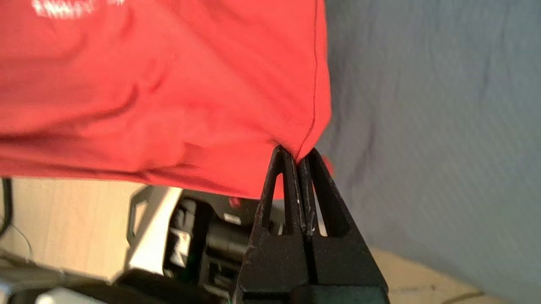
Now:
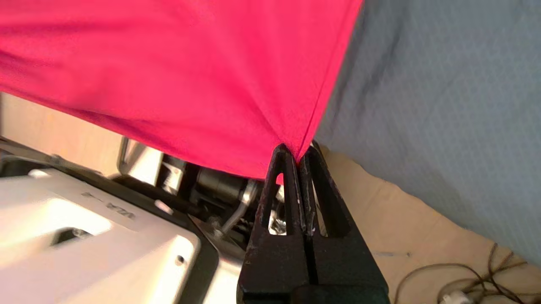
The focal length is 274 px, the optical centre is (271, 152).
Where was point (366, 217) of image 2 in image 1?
[382, 254]
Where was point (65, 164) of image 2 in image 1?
[71, 279]
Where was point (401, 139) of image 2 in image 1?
[391, 223]
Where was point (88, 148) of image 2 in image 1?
[98, 217]
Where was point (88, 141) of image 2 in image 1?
[98, 209]
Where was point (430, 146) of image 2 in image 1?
[420, 229]
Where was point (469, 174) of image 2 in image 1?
[464, 251]
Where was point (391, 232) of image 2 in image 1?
[410, 267]
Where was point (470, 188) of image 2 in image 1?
[469, 262]
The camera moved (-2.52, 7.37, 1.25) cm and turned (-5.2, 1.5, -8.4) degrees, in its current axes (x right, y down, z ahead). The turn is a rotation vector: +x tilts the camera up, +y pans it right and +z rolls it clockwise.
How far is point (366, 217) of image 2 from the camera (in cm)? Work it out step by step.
Match in image 1: (382, 254)
Lens distortion: small
Without the rotation = (382, 254) rotated by (5.2, -1.5, 8.4) degrees = (357, 240)
Shift in y = 240 - 217 = 23 px
Pixels from centre = 240 - 152 = 88 px
Depth = (focal length × move down - pixels from centre × move ahead) / shift = (274 × 7.37 - 88 × 1.25) / 23 = (2019.38 - 110) / 23 = 1909.38 / 23 = 83.0 cm
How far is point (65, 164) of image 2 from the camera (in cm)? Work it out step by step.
Match in image 1: (71, 279)
Lens distortion: small
Without the rotation = (71, 279) rotated by (5.2, -1.5, 8.4) degrees = (52, 222)
Shift in y = 222 - 164 = 58 px
Pixels from centre = 222 - 152 = 70 px
Depth = (focal length × move down - pixels from centre × move ahead) / shift = (274 × 7.37 - 70 × 1.25) / 58 = (2019.38 - 87.5) / 58 = 1931.88 / 58 = 33.3 cm
